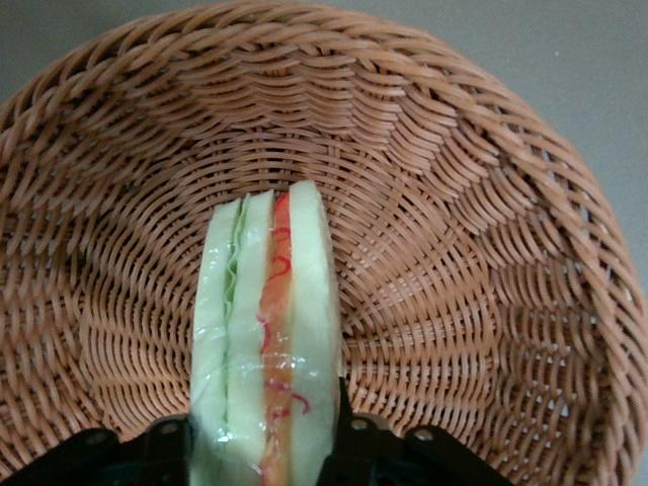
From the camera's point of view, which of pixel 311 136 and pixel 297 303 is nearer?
pixel 297 303

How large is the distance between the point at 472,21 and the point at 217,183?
0.451 feet

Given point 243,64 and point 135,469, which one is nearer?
point 135,469

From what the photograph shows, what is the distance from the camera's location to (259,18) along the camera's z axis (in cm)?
12.8

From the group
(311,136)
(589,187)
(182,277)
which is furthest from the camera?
(182,277)

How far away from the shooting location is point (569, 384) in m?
0.157

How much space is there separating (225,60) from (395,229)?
9.8cm

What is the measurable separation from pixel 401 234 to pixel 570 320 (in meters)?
0.075

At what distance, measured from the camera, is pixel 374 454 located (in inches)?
4.04

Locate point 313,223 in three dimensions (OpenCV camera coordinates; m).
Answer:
(-0.005, -0.010, 0.154)

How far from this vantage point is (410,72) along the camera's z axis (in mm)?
128

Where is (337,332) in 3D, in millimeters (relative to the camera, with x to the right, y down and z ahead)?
(4, 31, 143)

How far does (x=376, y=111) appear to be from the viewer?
151mm

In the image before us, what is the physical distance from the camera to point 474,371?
0.188m

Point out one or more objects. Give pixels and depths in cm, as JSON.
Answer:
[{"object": "sandwich", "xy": [269, 334], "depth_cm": 13.3}]

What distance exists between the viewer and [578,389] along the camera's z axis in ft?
0.502

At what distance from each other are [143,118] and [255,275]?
3.23 inches

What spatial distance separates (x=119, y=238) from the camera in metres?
0.193
